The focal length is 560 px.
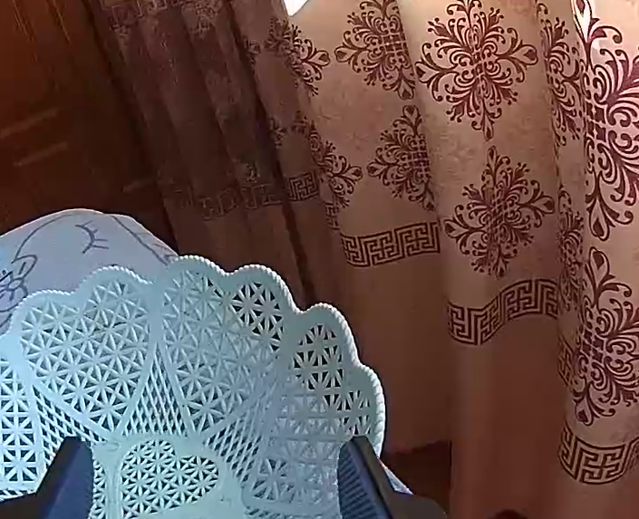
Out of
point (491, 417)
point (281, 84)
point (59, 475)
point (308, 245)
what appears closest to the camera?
point (59, 475)

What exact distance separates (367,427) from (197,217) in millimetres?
968

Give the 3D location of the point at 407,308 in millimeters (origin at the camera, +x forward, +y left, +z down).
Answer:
(829, -133, 71)

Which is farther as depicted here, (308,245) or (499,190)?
(308,245)

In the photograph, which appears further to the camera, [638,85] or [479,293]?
[479,293]

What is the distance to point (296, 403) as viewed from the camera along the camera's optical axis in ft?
0.664

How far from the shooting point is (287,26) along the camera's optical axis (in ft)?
2.235

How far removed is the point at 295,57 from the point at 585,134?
472mm

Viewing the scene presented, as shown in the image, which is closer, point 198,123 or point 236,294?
point 236,294

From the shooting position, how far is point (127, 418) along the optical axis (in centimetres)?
23.6

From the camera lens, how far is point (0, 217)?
1228mm

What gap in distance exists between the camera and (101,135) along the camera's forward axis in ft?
4.199

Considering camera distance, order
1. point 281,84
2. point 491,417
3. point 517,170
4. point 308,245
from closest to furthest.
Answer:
point 517,170 → point 491,417 → point 281,84 → point 308,245

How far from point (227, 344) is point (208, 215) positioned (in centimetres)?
85.9

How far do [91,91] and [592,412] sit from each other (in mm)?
1256

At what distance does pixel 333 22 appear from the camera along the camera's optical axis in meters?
0.649

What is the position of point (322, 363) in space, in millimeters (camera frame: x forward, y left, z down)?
(195, -1, 37)

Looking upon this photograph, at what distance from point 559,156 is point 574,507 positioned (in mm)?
307

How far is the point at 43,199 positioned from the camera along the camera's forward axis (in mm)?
1264

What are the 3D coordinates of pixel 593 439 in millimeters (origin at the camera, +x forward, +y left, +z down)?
(396, -228, 136)

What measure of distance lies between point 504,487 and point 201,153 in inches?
30.39

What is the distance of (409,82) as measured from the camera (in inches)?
27.19

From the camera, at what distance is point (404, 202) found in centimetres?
75.8
